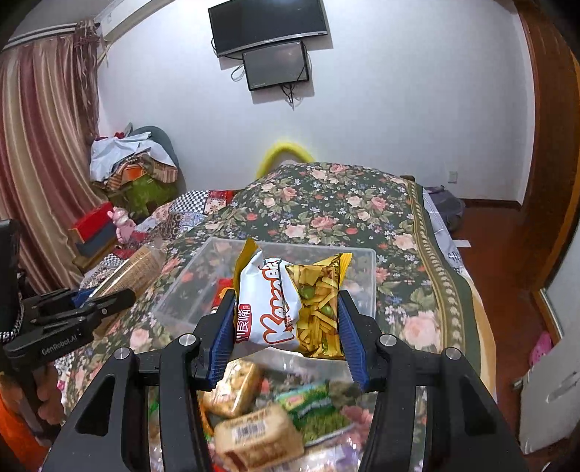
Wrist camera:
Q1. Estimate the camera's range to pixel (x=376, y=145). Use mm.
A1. 1395 millimetres.

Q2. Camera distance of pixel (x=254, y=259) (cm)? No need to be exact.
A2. 12 centimetres.

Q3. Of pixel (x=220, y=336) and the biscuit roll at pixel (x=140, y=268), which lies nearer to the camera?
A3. Pixel (x=220, y=336).

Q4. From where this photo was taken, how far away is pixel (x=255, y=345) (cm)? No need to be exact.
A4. 10 centimetres.

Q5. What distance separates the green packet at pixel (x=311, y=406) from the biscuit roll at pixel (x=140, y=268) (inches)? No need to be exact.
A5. 8 inches.

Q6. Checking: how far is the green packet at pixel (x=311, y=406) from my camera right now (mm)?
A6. 181 millimetres.

